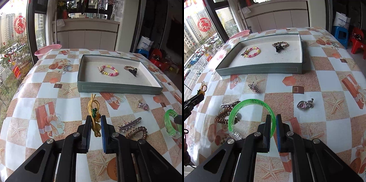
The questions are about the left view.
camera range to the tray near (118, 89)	0.228 m
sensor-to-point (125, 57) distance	0.488 m
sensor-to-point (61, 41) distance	1.319 m
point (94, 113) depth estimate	0.115 m
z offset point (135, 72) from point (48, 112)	0.137 m
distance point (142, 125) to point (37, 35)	1.579 m
